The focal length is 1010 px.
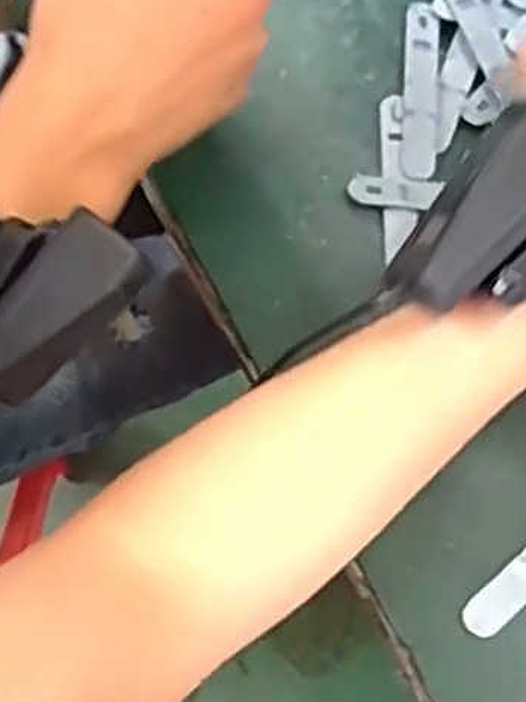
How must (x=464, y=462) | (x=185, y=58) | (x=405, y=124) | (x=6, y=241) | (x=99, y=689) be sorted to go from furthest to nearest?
(x=405, y=124) > (x=464, y=462) > (x=185, y=58) > (x=6, y=241) > (x=99, y=689)

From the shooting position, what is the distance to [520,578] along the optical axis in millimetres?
397

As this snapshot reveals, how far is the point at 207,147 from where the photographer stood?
47.5 cm

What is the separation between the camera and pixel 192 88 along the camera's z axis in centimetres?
38.7

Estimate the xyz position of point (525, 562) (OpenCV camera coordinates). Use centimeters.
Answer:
(10.2, 8.3, 40.0)

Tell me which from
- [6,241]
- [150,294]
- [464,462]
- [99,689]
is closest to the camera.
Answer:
[99,689]

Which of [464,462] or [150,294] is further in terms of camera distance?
[150,294]

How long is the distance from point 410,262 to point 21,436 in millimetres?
355

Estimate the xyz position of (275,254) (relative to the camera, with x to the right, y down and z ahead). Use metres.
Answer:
(0.005, -0.042, 0.455)

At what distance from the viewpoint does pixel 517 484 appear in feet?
1.361

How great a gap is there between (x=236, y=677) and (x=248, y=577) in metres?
0.810

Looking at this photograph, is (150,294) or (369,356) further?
(150,294)

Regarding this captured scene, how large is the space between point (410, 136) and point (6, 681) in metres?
0.306

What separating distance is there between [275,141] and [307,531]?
206mm

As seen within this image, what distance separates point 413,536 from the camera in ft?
1.322

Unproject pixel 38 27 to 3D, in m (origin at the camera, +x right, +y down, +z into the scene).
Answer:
(-0.083, -0.118, 0.377)

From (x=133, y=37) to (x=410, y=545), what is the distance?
0.218m

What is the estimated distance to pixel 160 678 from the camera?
325mm

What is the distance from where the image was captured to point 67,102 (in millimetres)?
368

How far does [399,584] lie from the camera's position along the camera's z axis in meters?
0.393

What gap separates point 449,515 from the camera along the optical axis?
408mm

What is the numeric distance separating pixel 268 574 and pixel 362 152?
0.709 feet

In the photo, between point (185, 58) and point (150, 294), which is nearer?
point (185, 58)
